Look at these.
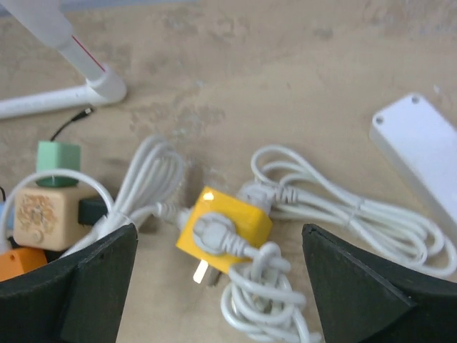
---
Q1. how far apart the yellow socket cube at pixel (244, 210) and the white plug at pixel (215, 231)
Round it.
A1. Roughly 4cm

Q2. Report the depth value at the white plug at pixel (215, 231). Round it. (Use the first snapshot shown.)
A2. Roughly 23cm

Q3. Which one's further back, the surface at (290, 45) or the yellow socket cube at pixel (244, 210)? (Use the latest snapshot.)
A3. The surface at (290, 45)

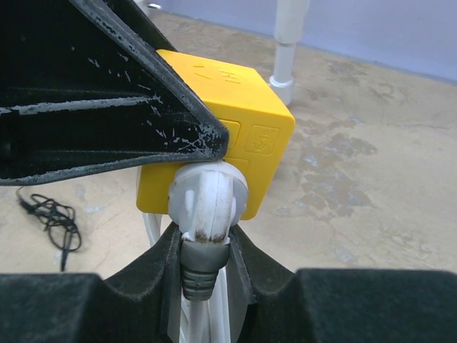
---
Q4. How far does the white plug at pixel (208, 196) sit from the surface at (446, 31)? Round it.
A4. Roughly 55cm

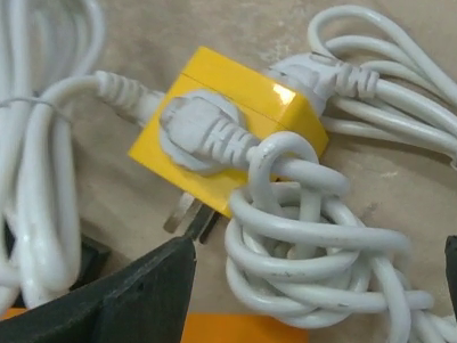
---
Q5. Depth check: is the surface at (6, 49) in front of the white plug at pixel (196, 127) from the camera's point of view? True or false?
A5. False

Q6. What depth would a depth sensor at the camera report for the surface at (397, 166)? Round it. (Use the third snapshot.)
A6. Roughly 24cm

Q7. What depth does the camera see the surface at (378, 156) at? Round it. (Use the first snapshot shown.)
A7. Roughly 30cm

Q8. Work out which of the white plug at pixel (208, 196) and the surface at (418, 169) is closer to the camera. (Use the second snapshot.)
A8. The white plug at pixel (208, 196)

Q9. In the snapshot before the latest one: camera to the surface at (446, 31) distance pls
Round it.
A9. Roughly 49cm

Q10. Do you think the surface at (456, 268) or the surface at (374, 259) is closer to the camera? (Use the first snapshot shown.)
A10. The surface at (374, 259)

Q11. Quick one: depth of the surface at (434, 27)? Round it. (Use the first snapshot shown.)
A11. Roughly 33cm

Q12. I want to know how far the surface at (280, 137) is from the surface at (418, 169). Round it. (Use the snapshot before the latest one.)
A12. Roughly 35cm

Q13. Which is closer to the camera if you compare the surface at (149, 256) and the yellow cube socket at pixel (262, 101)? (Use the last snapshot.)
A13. The surface at (149, 256)

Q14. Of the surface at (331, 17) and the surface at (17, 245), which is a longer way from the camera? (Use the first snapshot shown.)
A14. The surface at (331, 17)

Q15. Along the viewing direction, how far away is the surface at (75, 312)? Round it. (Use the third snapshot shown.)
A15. Roughly 9cm

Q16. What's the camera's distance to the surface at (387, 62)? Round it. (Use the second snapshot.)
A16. Roughly 56cm

